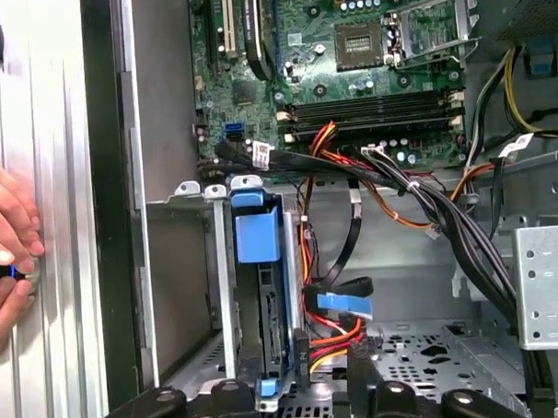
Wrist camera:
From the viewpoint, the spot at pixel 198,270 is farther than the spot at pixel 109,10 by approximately 140 millimeters.
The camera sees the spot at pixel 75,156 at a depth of 393 millimeters.
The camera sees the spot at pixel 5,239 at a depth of 353 millimeters.
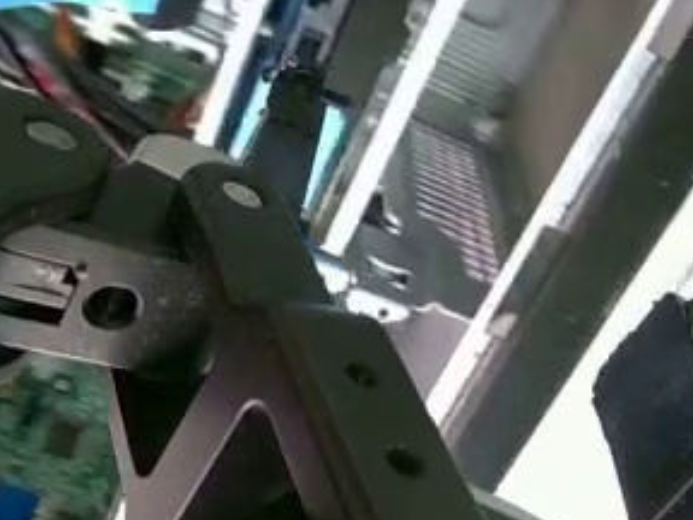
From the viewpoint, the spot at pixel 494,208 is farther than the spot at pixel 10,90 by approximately 212 millimeters.
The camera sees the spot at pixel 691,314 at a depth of 140 millimeters.
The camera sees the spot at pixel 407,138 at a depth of 346 millimeters.
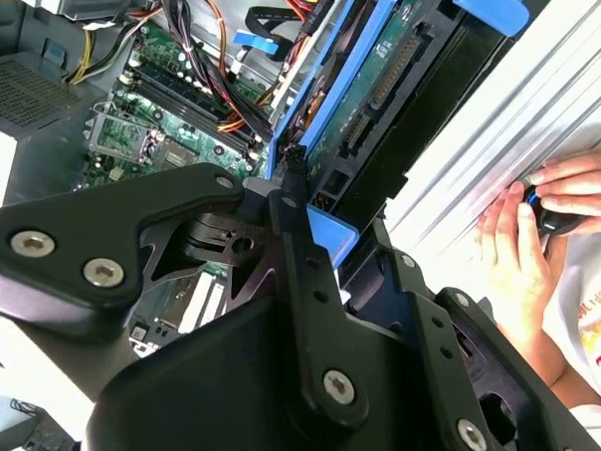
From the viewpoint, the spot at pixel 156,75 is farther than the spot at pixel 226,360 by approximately 328 millimeters.
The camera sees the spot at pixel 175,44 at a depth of 387 millimeters.
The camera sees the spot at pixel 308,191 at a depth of 137 millimeters.
